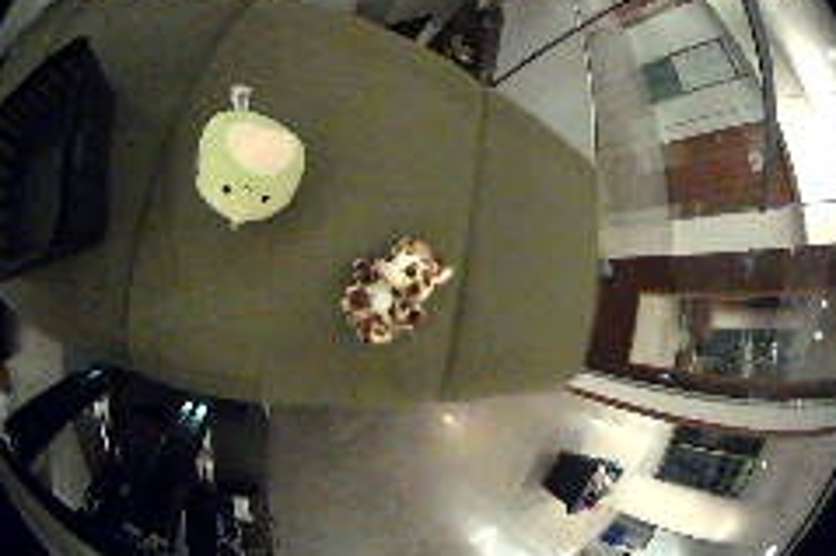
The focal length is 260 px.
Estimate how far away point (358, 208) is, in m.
0.415
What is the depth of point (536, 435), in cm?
127.7
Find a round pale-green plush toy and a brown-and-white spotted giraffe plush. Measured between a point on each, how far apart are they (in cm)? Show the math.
Round pale-green plush toy: at (250, 162), depth ≈ 23.9 cm
Brown-and-white spotted giraffe plush: at (390, 288), depth ≈ 37.0 cm
Difference in the image plane ≈ 20.3 cm
Depth difference = 37.0 - 23.9 = 13.1 cm
Total distance = √(difference in the image plane² + depth difference²) = √(20.3² + 13.1²) = 24.2 cm
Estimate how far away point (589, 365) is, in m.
1.460
